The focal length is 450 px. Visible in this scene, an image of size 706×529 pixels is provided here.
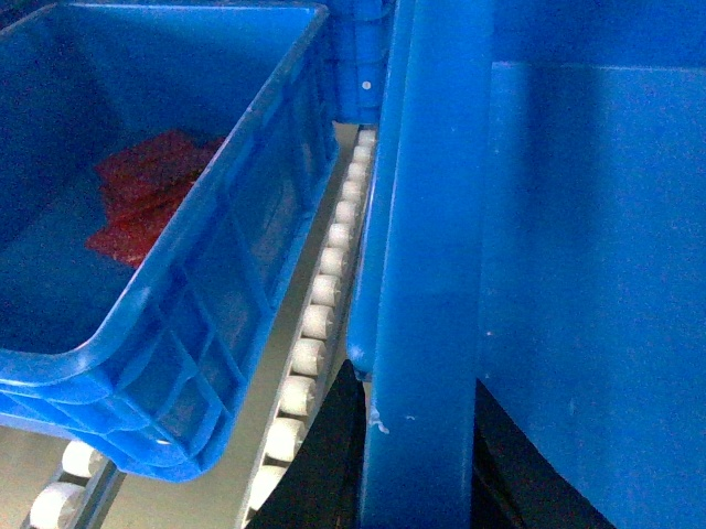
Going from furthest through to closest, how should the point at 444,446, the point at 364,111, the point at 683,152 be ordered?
1. the point at 364,111
2. the point at 683,152
3. the point at 444,446

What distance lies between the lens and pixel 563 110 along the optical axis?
266mm

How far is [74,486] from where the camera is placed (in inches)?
12.42

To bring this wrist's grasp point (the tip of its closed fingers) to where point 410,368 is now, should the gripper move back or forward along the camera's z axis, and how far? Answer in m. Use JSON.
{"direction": "back", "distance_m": 0.034}

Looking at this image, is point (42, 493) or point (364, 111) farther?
point (364, 111)

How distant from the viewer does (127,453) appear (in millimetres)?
255

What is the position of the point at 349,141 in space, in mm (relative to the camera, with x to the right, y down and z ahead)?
(-20, -172, 578)

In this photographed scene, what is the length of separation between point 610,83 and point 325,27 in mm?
280

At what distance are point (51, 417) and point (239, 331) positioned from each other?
13.0 centimetres

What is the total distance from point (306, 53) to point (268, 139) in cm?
10.6

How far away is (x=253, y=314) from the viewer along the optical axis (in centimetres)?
34.8

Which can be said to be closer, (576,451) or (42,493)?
(576,451)

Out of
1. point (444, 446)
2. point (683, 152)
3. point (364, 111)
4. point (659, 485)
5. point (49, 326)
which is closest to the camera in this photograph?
point (444, 446)

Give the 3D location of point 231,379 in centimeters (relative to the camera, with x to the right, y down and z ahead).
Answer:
(-9.6, 7.7, 32.1)

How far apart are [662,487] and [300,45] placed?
39.5 centimetres

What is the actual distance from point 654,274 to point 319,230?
0.332 metres

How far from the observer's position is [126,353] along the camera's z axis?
203mm

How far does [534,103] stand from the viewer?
0.879ft

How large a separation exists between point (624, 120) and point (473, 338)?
0.257m

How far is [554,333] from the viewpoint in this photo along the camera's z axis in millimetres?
224

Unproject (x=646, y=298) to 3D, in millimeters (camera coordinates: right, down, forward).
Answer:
(146, 13, 230)

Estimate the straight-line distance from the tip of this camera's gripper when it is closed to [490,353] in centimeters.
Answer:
13.3

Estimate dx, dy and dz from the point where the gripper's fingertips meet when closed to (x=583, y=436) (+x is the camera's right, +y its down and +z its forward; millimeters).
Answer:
(94, 55, 109)

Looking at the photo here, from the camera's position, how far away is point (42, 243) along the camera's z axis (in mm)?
471

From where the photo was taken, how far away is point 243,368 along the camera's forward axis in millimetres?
339

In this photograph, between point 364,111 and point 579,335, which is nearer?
point 579,335

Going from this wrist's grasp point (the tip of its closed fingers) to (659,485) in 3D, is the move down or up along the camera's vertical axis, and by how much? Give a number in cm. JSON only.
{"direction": "down", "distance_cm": 7.2}
